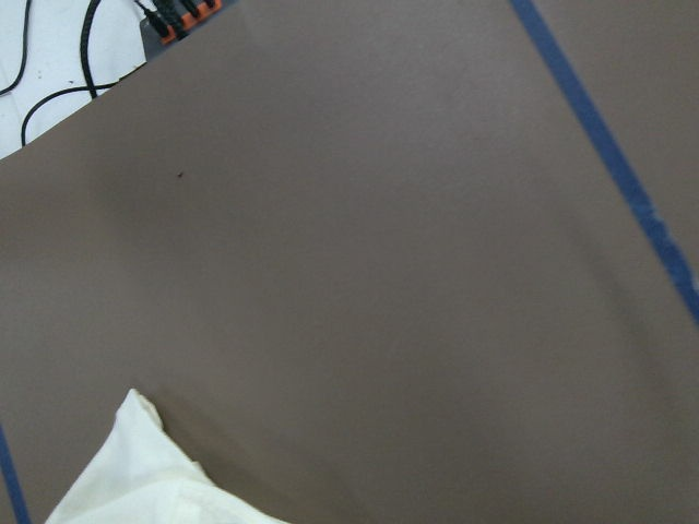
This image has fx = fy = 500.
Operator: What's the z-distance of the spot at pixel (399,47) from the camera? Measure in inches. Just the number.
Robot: 11.2
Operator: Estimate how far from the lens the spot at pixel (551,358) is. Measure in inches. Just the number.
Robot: 9.8
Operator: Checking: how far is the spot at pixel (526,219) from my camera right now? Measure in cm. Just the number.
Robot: 25.9
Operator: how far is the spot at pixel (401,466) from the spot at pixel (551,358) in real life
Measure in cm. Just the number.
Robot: 9.5
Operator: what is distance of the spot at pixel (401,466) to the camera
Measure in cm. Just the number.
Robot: 26.3
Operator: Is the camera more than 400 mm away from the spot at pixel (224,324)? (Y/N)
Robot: N
